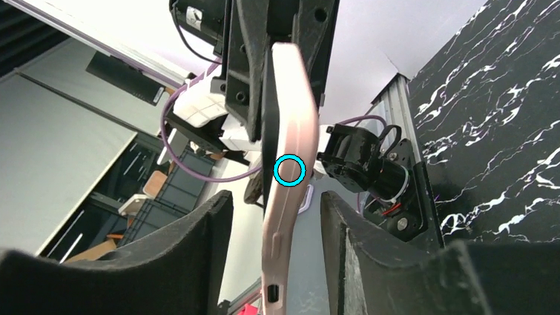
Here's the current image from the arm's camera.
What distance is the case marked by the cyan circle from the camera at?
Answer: Roughly 0.106 m.
